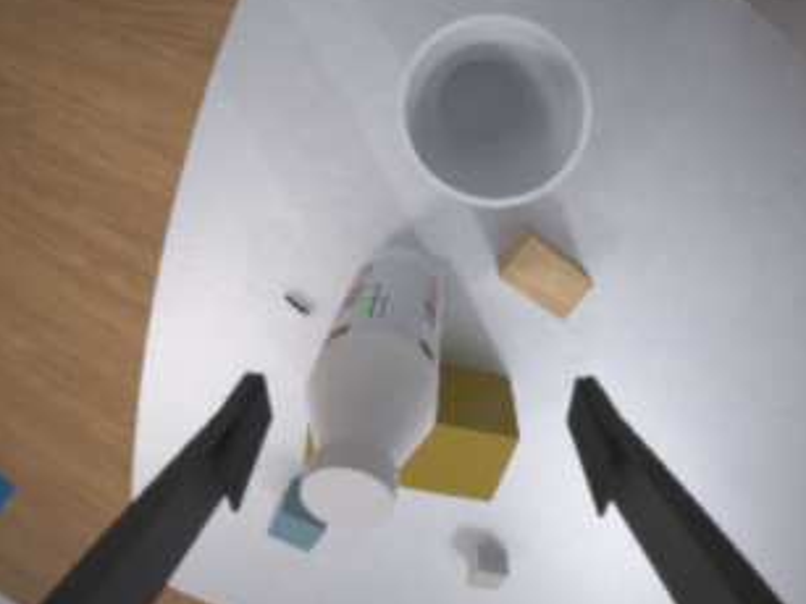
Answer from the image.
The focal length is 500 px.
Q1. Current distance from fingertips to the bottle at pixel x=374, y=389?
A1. The bottle at pixel x=374, y=389 is 3.7 centimeters away.

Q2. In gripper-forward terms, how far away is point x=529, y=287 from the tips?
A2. Point x=529, y=287 is 12.5 centimeters ahead.

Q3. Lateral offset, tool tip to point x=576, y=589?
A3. Just about 15.6 centimeters right.

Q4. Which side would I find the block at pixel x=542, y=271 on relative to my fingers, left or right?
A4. Confirmed: right.

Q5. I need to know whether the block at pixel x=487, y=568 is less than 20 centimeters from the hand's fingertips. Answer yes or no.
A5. No

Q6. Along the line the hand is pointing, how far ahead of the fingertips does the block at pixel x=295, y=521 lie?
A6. 11.9 centimeters in the pointing direction.

